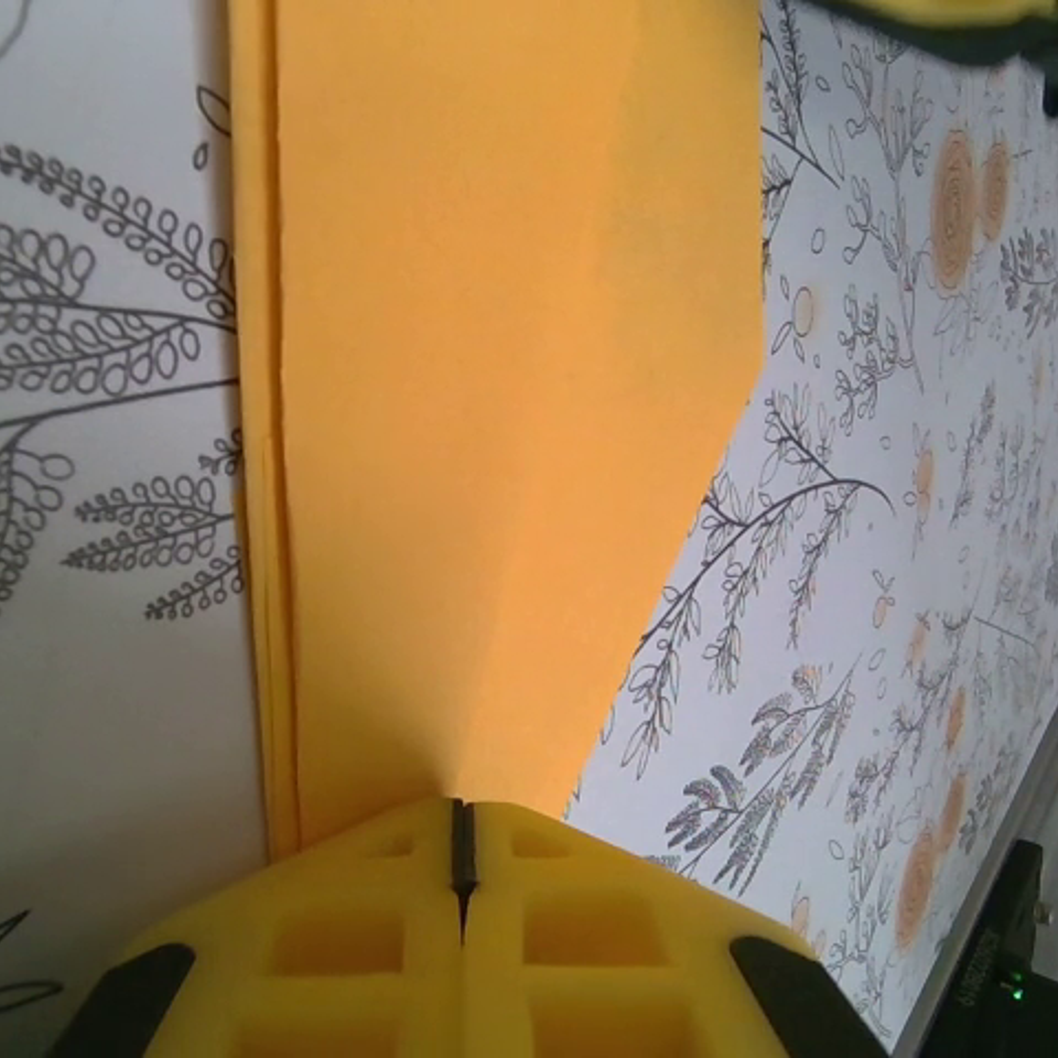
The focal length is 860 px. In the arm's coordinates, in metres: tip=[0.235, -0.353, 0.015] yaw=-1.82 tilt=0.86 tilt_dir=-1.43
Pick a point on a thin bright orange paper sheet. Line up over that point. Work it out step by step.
Thin bright orange paper sheet: at (497, 197)
Going straight down, the gripper lands at: (432, 831)
Error right in the image ~ 0.008 m
Error up in the image ~ 0.069 m
Image right, in the arm's axes = (cos(yaw), sin(yaw)) = (cos(-1.82), sin(-1.82)) = (-0.247, -0.969)
Image up, in the arm's axes = (-sin(yaw), cos(yaw)) = (0.969, -0.247)
Move = error right * image right + error up * image up = 0.008 * (-0.247, -0.969) + 0.069 * (0.969, -0.247) = (0.065, -0.025) m
Target = tip + move = (0.235, -0.353) + (0.065, -0.025) = (0.300, -0.378) m
Length of the move = sqrt(0.065**2 + (-0.025)**2) = 0.070 m
Lined up to begin with (within 0.02 m)? 0.070 >= 0.02, so no
